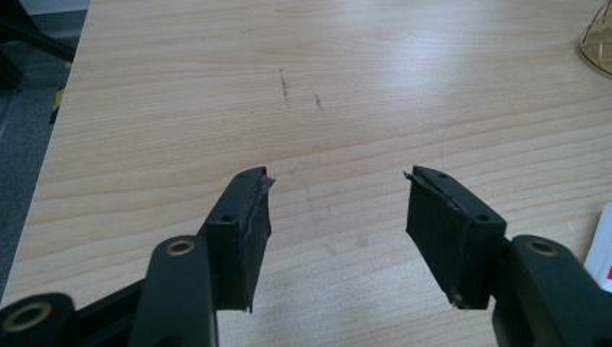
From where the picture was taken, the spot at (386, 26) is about 26.4 cm away.
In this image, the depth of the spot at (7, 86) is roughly 112.6 cm.
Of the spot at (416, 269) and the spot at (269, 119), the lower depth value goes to the spot at (416, 269).
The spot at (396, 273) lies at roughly 14.9 cm from the camera.
